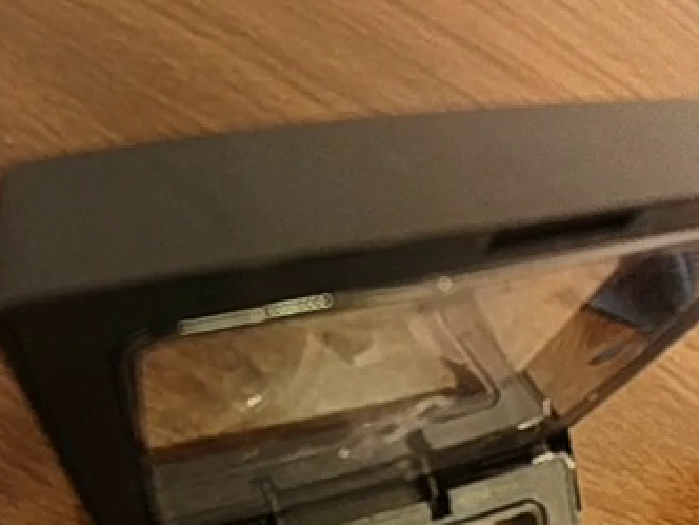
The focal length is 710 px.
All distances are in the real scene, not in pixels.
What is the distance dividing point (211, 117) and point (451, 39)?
0.046 meters

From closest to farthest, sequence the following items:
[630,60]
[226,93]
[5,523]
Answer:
[5,523] < [226,93] < [630,60]

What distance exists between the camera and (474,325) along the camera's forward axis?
0.175 feet

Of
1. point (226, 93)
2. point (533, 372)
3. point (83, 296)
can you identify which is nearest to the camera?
point (83, 296)

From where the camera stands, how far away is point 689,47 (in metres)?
0.141

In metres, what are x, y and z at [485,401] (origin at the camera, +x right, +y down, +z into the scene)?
(0.015, 0.015, 0.074)

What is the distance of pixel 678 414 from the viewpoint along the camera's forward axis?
123mm

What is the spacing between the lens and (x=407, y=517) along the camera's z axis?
0.311 feet

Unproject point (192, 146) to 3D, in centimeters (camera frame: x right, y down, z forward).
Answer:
(-0.9, -0.7, 3.9)

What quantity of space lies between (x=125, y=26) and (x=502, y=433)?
0.276ft

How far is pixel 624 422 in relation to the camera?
120 millimetres

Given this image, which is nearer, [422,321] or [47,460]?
[422,321]

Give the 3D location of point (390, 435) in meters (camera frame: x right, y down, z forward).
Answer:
(0.004, 0.018, 0.073)

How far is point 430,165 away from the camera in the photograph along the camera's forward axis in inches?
1.64

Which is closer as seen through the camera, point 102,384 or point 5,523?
point 102,384

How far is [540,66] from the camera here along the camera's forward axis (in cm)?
12.7

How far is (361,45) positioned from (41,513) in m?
0.091

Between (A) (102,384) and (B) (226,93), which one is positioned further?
(B) (226,93)

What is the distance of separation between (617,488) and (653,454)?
10 millimetres

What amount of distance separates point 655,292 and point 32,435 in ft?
0.273

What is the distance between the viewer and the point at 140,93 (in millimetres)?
106

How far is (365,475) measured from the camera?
0.086 m

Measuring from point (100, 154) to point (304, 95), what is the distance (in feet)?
0.257
